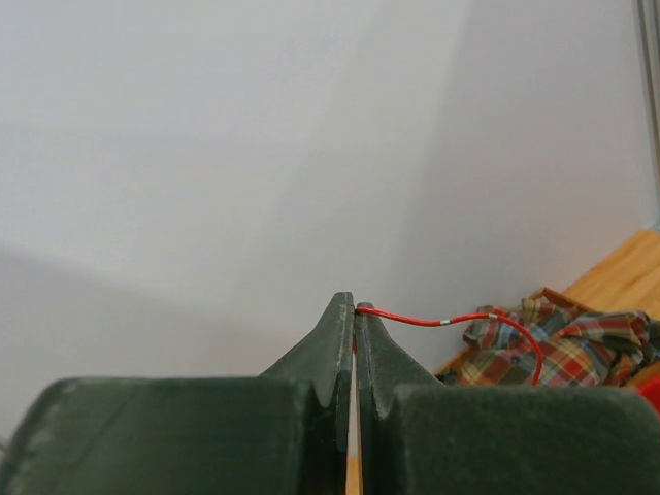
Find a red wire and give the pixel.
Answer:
(425, 324)

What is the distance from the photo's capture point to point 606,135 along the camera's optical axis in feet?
2.660

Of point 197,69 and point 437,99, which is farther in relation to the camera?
point 437,99

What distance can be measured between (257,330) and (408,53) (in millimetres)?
464

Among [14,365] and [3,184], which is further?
[14,365]

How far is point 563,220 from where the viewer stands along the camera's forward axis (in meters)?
0.837

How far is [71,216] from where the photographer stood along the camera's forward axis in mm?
549

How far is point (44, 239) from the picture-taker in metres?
0.547

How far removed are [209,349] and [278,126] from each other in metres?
0.335

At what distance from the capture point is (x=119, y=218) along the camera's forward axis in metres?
0.567

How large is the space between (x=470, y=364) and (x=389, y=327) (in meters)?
0.148

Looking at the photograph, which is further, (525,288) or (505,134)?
(525,288)

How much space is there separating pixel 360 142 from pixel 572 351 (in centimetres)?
42.3

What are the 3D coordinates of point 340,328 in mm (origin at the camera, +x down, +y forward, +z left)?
(20, 112, -3)

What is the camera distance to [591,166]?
82.1cm

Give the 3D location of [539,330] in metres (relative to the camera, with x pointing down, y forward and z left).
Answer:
(0.127, 0.657, -0.320)

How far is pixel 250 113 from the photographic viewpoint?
0.584 metres

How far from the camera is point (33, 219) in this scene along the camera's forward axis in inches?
21.11
